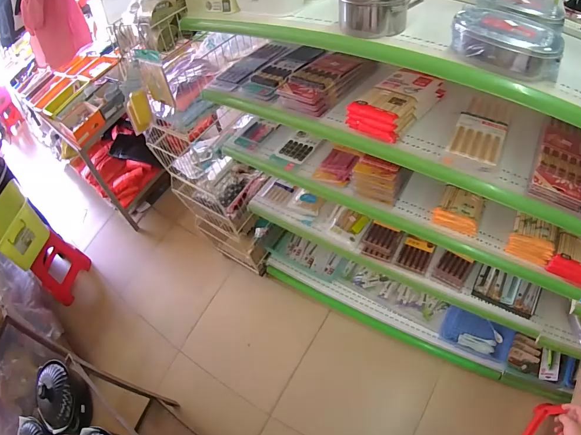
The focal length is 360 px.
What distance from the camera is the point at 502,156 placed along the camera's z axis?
2.173 ft

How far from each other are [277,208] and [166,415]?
1.063 meters

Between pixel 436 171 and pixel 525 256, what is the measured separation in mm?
336

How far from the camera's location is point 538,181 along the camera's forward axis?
0.557 m

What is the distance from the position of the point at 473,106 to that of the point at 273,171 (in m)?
0.640

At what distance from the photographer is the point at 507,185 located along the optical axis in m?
0.623

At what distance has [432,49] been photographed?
51.8 centimetres

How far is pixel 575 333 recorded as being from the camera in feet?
2.846

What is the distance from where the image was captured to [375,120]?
721mm

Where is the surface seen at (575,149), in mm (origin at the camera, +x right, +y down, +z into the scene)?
(591, -155, 581)

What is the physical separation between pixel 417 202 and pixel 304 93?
41.4 cm

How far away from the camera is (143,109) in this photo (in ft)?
3.719

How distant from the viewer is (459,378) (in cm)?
130.6

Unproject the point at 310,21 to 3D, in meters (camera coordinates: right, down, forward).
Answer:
(0.014, -0.403, 0.678)

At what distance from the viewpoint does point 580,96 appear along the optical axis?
0.405 meters

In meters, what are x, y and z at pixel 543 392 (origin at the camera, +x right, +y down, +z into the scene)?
(1.019, 0.780, 1.129)
